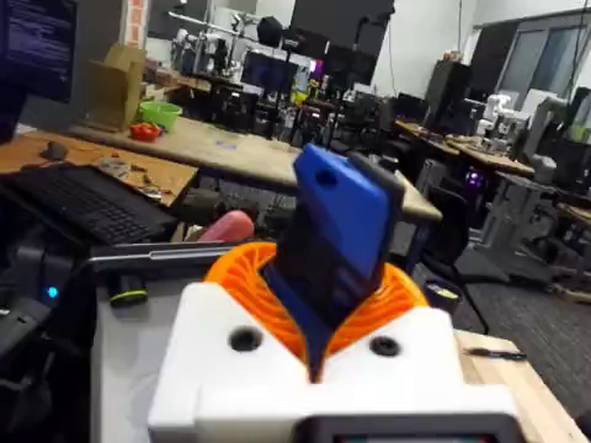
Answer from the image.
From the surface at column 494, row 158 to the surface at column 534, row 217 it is 0.62 meters.
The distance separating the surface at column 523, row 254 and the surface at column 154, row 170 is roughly 3.24 meters.
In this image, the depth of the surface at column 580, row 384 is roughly 2.34 meters.
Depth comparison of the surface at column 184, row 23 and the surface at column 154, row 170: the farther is the surface at column 184, row 23.
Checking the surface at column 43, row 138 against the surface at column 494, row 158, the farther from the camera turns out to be the surface at column 494, row 158.
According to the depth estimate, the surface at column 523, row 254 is 3.82 meters from the camera.
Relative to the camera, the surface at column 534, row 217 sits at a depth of 3.72 meters.
